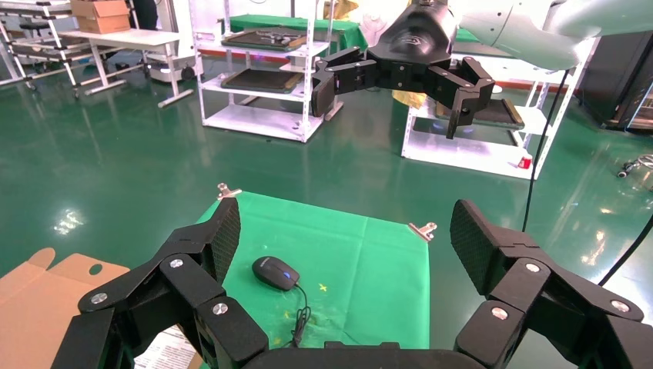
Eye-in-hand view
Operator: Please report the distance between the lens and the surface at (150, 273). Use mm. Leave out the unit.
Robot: 102
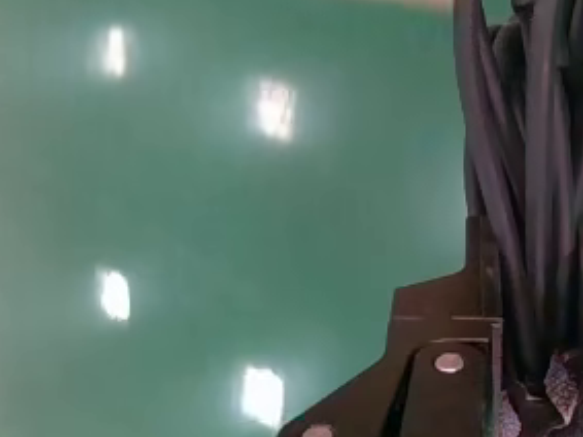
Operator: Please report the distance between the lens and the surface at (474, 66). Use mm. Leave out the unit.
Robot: 147
